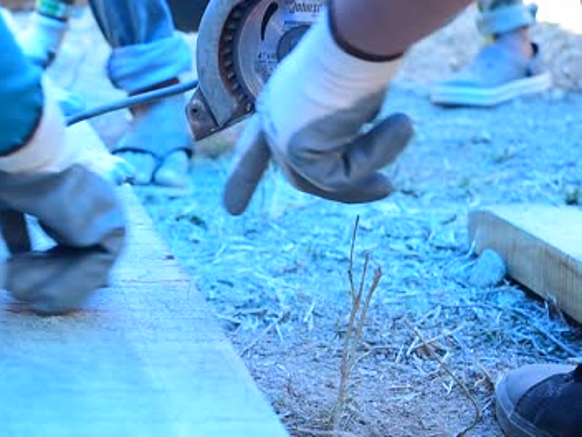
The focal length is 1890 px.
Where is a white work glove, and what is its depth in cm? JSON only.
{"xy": [57, 211], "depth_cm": 154.1}
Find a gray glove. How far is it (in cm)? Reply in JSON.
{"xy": [321, 156], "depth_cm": 143.5}
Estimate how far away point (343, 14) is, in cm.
141.1
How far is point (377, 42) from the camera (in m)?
1.403
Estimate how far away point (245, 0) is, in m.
1.803
